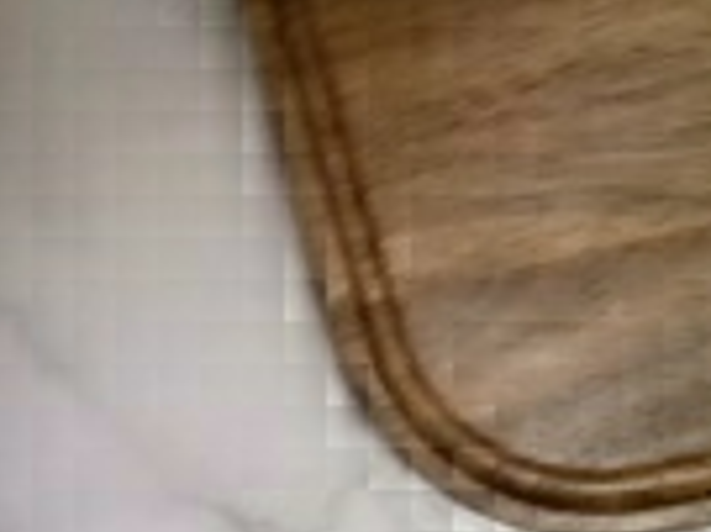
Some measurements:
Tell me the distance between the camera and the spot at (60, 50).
About 38.1 cm from the camera.

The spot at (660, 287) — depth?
Somewhere near 36.6 cm.

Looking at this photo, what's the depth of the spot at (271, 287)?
Maybe 38.1 cm.

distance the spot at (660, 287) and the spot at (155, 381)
That's roughly 11.6 cm.

